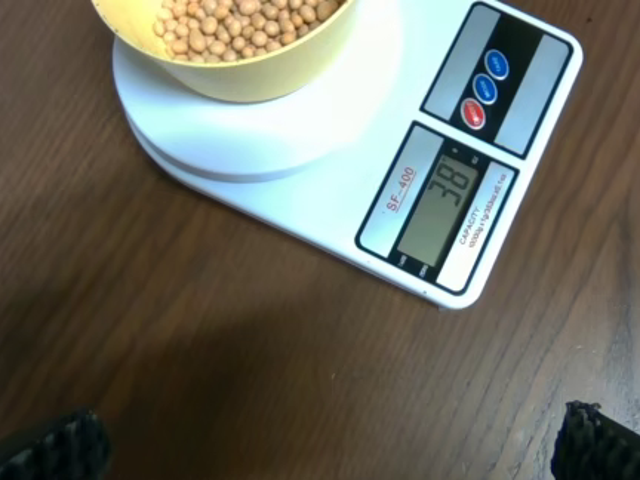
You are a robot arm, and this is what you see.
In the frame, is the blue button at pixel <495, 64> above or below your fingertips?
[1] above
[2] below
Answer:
1
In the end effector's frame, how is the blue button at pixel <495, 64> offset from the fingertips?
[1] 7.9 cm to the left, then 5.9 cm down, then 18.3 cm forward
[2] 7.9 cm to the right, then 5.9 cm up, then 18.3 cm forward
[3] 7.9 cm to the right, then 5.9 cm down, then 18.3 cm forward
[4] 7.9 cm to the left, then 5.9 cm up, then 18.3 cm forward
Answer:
2
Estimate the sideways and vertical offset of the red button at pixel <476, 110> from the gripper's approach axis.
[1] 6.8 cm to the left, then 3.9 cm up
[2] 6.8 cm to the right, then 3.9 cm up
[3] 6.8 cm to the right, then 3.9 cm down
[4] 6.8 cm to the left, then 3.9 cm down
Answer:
2
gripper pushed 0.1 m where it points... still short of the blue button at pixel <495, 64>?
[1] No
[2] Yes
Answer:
2
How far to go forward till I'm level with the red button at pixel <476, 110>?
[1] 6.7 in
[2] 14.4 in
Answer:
1
